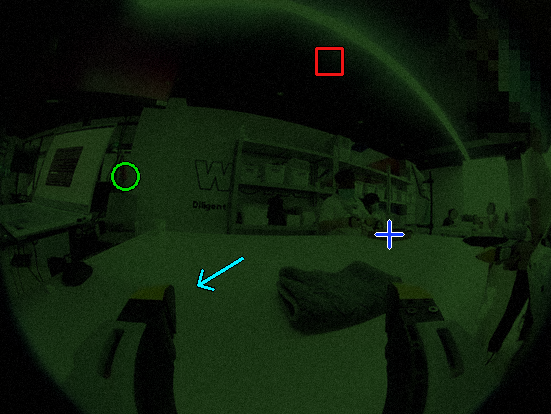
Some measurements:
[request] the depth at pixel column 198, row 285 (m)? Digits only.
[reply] 0.36
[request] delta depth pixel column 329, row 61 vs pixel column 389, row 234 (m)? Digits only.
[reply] 0.62
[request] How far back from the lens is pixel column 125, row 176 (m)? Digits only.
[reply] 1.85
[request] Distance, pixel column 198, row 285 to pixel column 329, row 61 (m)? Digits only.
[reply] 2.64
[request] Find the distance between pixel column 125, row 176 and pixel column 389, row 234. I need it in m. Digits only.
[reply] 3.08
